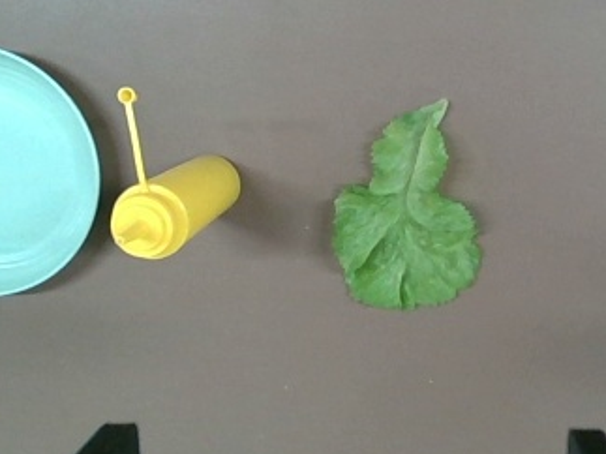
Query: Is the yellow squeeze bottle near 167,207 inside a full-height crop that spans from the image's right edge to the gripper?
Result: No.
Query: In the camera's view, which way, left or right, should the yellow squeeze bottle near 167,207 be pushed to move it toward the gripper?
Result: Right.
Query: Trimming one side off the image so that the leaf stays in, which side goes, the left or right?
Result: Left.
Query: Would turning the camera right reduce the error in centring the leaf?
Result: Yes.
